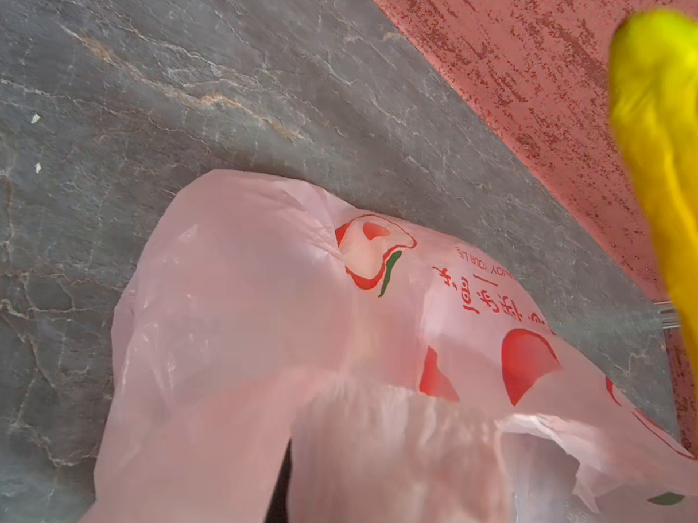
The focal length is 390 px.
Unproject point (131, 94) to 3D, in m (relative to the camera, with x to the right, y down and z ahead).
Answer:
(-0.147, -0.105, 0.241)

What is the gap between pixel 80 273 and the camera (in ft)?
0.657

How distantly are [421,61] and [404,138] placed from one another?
132mm

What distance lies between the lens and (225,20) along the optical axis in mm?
307

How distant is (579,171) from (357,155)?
1.346ft

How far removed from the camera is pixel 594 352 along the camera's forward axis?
0.562 metres

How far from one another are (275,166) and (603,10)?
40.5cm

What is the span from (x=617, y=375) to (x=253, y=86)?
59.5 centimetres

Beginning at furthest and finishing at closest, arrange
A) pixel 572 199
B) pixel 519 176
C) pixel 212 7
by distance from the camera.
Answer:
pixel 572 199
pixel 519 176
pixel 212 7

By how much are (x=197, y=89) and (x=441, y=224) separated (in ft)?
0.886

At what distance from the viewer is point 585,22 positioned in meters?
0.450

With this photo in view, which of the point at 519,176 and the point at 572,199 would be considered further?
the point at 572,199

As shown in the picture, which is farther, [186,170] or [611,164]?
[611,164]

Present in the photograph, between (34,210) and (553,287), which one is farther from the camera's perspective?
(553,287)

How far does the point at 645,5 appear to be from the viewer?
426mm

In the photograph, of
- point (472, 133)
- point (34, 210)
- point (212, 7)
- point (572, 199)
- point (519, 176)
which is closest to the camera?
point (34, 210)

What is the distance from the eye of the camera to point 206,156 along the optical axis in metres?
0.266

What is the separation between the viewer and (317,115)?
34.7cm

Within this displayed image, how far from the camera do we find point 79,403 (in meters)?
0.188

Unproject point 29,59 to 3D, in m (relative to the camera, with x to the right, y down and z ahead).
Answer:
(-0.191, -0.113, 0.206)

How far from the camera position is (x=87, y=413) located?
0.621 ft

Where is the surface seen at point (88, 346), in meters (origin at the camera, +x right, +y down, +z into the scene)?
(-0.139, 0.042, 0.196)

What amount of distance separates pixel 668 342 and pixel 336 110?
74.0 cm
